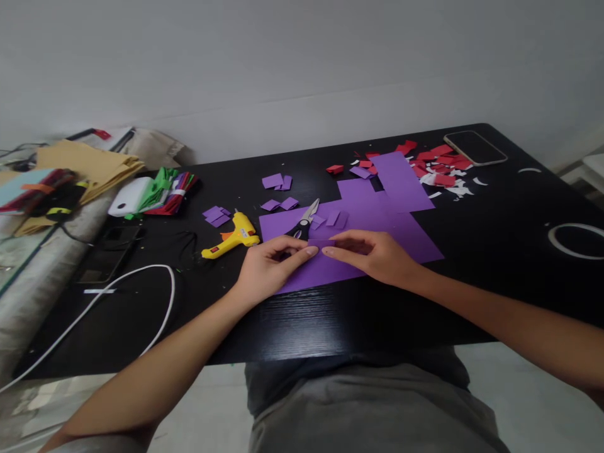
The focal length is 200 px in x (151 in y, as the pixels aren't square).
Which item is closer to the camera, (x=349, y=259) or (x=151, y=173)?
(x=349, y=259)

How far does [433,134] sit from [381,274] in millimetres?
517

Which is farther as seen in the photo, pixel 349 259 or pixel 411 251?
pixel 411 251

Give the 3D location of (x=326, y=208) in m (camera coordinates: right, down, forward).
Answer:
(0.052, -0.051, 0.417)

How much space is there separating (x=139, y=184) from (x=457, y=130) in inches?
32.56

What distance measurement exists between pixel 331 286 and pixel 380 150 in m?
0.444

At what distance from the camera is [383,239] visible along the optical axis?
257mm

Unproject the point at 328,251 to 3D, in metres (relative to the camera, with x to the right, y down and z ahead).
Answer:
(0.037, 0.045, 0.271)

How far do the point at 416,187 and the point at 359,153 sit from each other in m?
0.198

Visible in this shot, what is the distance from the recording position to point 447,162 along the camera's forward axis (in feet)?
1.414

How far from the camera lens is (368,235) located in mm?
268

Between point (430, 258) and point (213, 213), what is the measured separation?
0.436m

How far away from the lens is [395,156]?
449 millimetres

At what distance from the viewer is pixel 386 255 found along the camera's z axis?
242 mm

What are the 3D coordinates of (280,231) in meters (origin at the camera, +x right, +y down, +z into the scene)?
(-0.041, 0.014, 0.400)

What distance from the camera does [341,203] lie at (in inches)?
16.55

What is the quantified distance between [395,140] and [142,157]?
0.711m

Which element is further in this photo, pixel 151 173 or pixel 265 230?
pixel 151 173

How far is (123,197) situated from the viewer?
20.14 inches

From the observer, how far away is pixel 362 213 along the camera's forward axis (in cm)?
39.5

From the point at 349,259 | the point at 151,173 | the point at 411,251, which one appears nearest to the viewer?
the point at 349,259

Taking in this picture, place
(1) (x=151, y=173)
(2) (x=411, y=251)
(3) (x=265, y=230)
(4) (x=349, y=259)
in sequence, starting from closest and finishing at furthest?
(4) (x=349, y=259), (2) (x=411, y=251), (3) (x=265, y=230), (1) (x=151, y=173)

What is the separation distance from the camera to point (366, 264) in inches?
9.52
